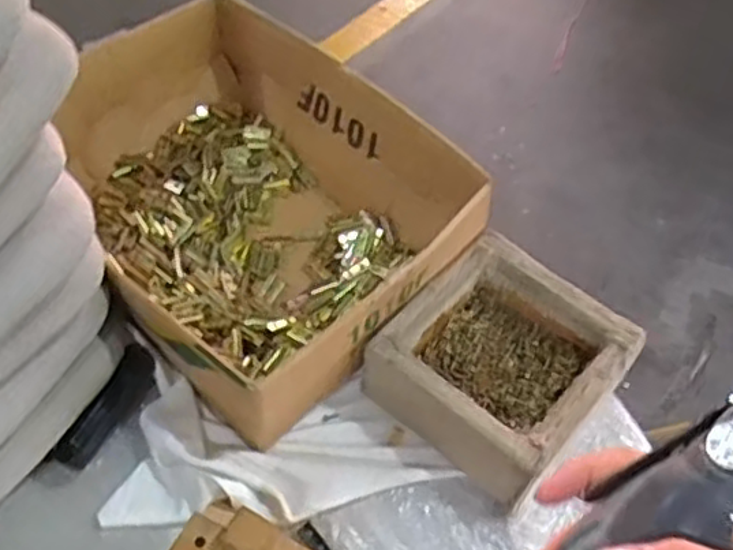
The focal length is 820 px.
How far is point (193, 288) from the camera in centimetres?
74.4

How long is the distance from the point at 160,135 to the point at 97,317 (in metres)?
0.308

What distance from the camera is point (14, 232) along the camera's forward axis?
1.670 ft

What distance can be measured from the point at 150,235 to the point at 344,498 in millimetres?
317

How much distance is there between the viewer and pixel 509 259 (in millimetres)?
709

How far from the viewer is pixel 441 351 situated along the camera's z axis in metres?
0.716

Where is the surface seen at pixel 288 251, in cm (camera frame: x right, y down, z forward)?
(-7.5, -2.2, 79.2)

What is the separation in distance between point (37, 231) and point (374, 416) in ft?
1.009

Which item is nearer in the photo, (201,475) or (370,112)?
(201,475)

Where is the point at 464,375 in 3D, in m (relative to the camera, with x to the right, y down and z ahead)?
(0.085, 0.087, 0.709)

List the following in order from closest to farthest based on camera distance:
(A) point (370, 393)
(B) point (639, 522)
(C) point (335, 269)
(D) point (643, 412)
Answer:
1. (B) point (639, 522)
2. (A) point (370, 393)
3. (C) point (335, 269)
4. (D) point (643, 412)

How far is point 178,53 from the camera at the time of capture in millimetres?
872

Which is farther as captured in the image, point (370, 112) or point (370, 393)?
point (370, 112)

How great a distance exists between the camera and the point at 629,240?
6.081 ft

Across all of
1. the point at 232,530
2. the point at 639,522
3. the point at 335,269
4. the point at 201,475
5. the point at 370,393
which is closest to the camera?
the point at 639,522

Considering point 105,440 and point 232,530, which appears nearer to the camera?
point 232,530

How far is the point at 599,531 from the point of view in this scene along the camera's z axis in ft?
1.190

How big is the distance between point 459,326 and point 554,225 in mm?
1143

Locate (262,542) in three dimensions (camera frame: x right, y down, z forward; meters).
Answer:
(-0.070, 0.179, 0.551)

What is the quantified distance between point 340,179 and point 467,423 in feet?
1.048

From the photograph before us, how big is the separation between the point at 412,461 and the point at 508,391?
10.2cm

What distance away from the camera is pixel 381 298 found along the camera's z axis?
62.8 centimetres

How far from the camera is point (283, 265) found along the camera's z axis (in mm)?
780
